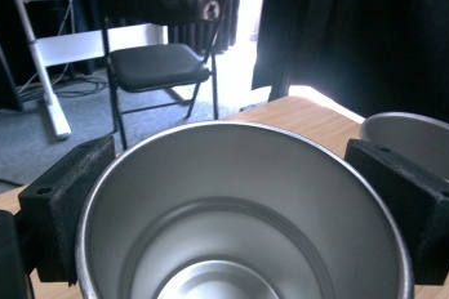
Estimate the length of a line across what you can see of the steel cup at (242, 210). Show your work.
Physical size: about 7.4 cm
Endpoints: (83, 210), (386, 210)
Apparent size = 386 - 83 = 303 px
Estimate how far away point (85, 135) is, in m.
1.469
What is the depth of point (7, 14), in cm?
146.1
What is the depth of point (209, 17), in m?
0.998
